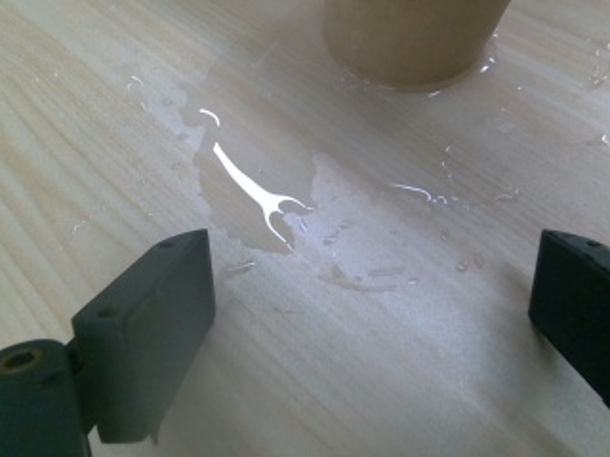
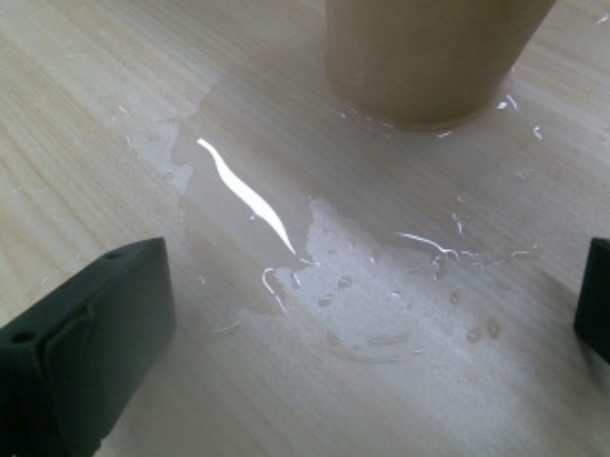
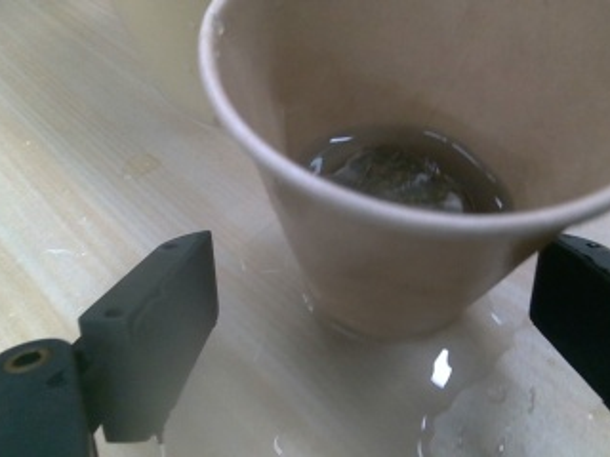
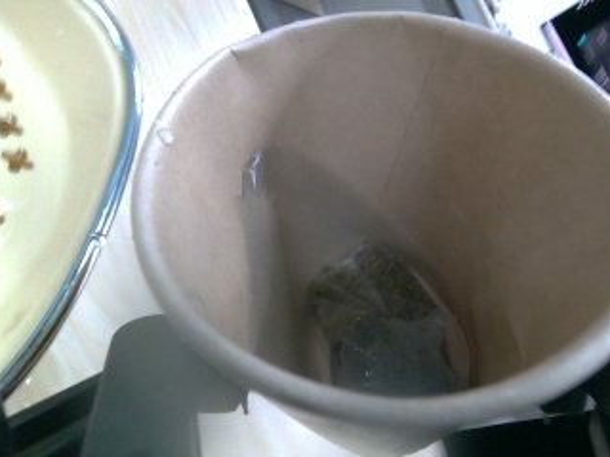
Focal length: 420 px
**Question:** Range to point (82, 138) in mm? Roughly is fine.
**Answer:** 128 mm

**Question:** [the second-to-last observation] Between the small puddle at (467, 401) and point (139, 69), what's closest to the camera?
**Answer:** the small puddle at (467, 401)

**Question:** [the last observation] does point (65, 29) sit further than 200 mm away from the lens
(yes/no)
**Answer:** no

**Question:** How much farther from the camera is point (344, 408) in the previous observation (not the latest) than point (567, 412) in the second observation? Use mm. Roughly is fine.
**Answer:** 29 mm

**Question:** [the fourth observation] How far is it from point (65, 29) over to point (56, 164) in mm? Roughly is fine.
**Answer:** 41 mm

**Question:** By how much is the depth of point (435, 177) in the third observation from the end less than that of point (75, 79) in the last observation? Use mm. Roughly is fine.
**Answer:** 21 mm

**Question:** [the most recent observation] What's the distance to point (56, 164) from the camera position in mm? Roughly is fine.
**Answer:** 129 mm

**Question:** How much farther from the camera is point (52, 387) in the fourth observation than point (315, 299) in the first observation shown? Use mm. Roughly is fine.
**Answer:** 89 mm

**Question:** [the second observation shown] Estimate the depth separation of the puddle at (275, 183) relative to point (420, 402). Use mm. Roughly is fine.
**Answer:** 28 mm

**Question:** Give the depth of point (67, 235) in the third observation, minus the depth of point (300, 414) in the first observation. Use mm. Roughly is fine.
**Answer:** 57 mm

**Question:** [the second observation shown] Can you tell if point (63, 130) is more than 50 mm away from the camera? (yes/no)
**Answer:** yes

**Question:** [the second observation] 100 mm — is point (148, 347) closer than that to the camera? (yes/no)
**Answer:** yes

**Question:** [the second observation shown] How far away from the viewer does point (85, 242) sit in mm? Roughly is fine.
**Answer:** 111 mm

